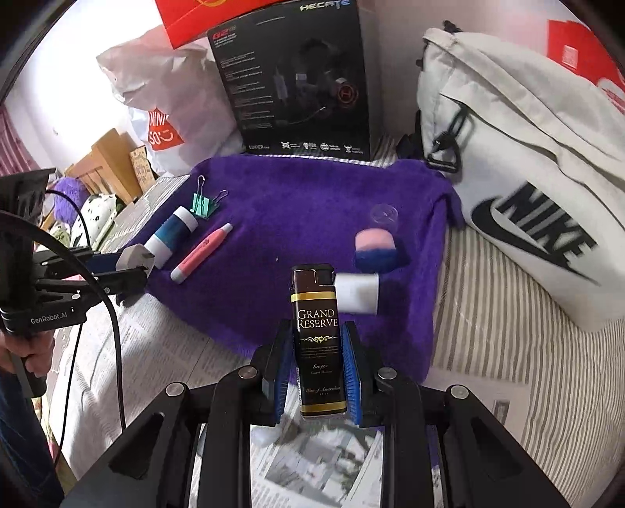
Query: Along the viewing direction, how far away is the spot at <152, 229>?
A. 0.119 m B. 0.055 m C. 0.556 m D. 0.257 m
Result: D. 0.257 m
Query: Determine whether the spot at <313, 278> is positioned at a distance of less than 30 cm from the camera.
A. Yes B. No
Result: A. Yes
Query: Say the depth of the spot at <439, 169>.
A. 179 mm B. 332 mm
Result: A. 179 mm
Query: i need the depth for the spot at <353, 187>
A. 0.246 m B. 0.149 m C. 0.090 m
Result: A. 0.246 m
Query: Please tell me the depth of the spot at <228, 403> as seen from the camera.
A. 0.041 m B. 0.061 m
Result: B. 0.061 m
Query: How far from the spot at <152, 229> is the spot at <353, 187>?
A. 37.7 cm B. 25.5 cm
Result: B. 25.5 cm
